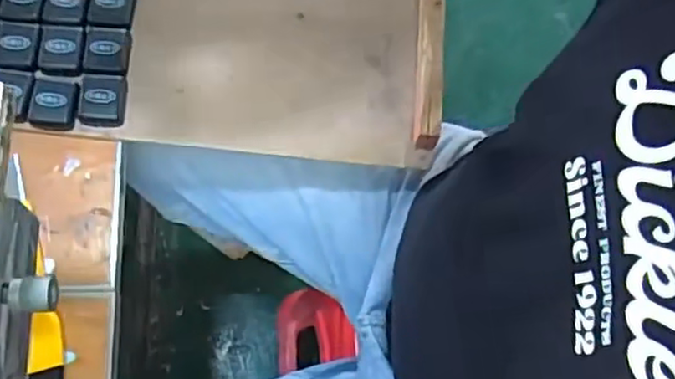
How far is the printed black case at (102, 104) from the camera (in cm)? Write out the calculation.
Opposite edges: (102, 76), (102, 127)
Real size ≈ 4.4 cm
Size in pixels = 127 - 76 = 51 px
Focal length ≈ 660 px
Distance = focal length × real size / size in pixels = 660 × 4.4 / 51 = 56.9 cm
